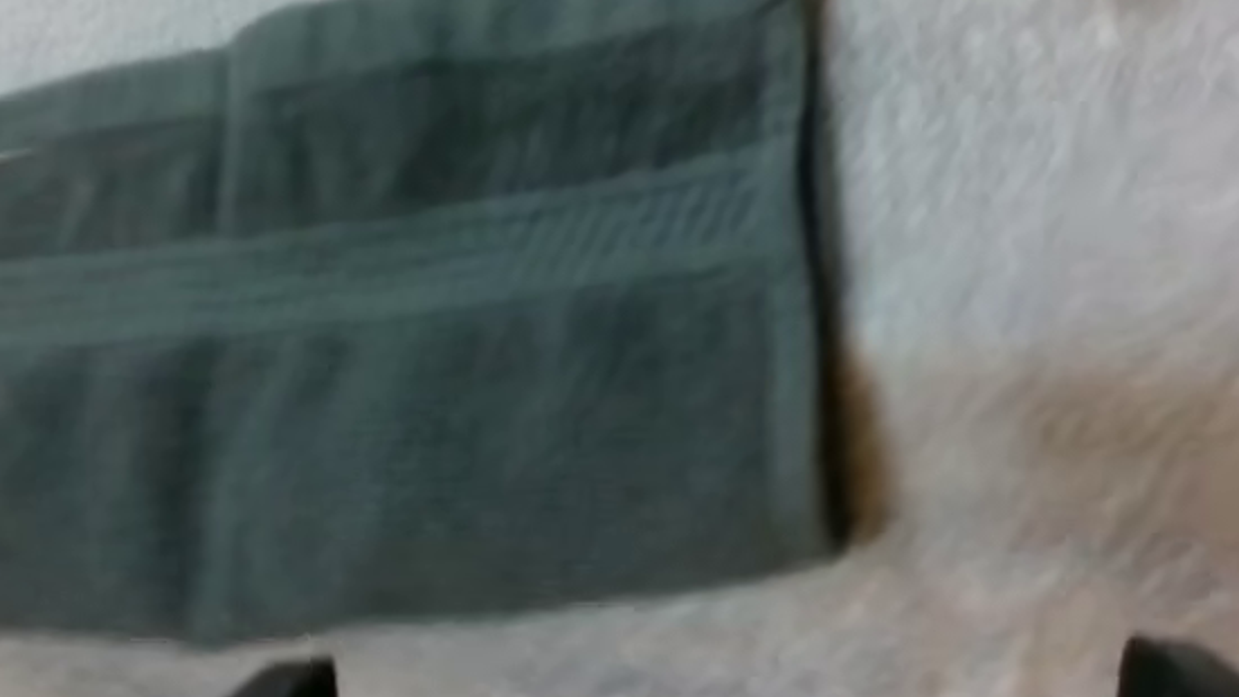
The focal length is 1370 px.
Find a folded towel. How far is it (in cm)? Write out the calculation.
Location: (410, 396)
Edges: (330, 3), (399, 617)
Span in the image = sqrt((399 - 330)^2 + (617 - 3)^2) = 618 px
Actual span ≈ 14.6 cm
Depth = focal length * actual span / span in the image = 1370 * 14.6 / 618 = 32.4 cm
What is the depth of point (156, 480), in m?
0.339
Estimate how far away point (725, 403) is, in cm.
28.2
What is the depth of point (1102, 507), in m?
0.255
